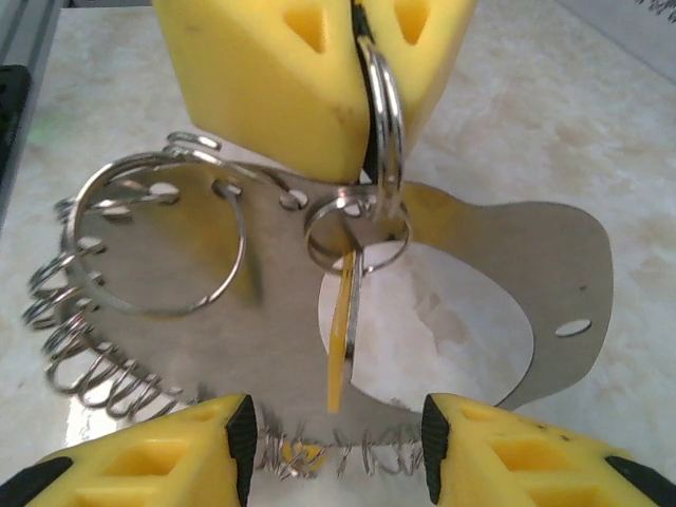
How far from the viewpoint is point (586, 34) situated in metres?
0.58

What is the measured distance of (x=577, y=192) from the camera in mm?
362

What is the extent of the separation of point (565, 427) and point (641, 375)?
0.07 meters

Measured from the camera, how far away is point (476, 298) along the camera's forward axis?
28.4cm

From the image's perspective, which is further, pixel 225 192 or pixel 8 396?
pixel 8 396

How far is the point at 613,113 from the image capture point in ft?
1.48

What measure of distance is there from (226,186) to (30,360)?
9.00 inches

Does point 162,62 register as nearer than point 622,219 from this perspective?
No

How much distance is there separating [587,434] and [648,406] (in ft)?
0.15

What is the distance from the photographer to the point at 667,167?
0.40m

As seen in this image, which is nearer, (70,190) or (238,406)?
(238,406)

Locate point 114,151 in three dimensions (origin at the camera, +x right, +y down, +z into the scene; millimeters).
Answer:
(-189, -90, 348)

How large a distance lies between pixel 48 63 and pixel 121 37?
0.09 m

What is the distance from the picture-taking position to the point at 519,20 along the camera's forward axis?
0.59 meters

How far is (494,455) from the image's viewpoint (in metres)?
0.07

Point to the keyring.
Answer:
[389,116]

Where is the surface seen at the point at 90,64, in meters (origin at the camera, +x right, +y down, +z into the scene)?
(-0.260, -0.202, 0.430)

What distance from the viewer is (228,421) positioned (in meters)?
0.08
